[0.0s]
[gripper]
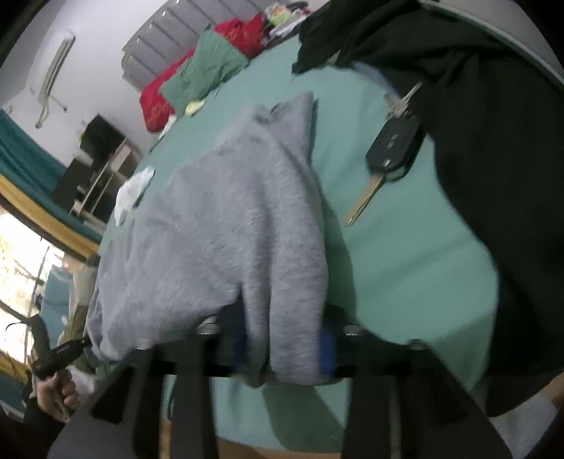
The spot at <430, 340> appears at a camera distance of 80 mm.
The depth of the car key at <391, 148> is 132 mm.
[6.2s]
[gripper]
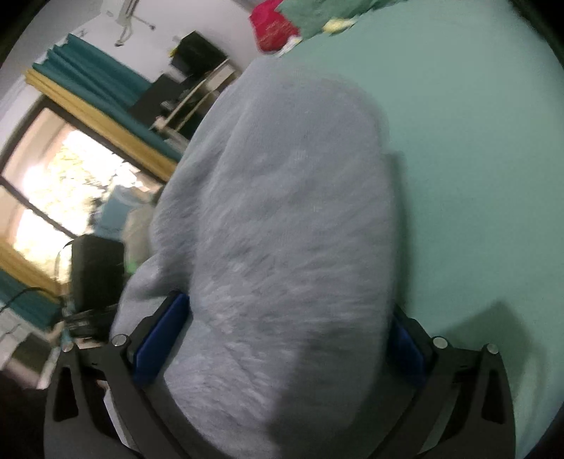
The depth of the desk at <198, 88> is 1325 mm.
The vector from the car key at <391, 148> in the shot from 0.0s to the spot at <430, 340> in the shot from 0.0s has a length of 125 mm.
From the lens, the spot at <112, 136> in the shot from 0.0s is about 1386 mm away.
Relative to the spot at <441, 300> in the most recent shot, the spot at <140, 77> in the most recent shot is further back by 1138 mm.
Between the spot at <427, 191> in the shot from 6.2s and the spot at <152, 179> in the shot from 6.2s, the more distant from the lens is the spot at <152, 179> in the shot from 6.2s.
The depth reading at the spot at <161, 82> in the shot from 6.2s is 1307 mm.
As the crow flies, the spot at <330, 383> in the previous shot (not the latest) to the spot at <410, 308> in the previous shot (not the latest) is 60 mm.
